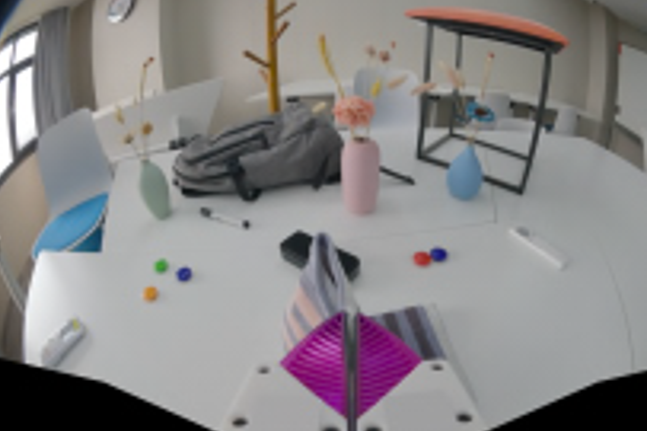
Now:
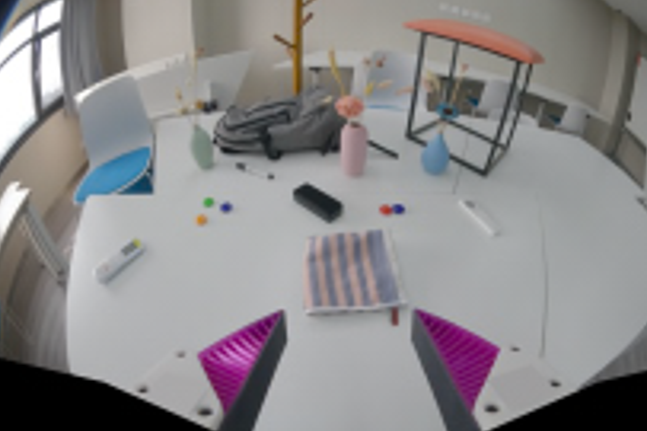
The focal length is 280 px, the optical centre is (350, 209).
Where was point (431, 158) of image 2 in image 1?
[460, 179]
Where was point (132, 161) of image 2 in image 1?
[89, 210]
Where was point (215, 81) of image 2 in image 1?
[182, 116]
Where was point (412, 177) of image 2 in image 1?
[440, 206]
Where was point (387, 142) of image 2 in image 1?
[395, 165]
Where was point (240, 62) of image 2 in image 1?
[209, 91]
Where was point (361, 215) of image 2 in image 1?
[387, 271]
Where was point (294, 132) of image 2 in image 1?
[275, 160]
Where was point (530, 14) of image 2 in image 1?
hidden
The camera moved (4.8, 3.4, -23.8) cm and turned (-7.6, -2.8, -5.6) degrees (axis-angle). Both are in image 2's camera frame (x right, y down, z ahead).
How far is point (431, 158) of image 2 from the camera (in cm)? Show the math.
Same point in image 1: (460, 179)
Lens distortion: too large to triangulate
Estimated depth: about 81.3 cm
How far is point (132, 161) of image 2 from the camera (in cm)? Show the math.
Same point in image 1: (89, 210)
Lens distortion: too large to triangulate
Estimated depth: about 94.3 cm
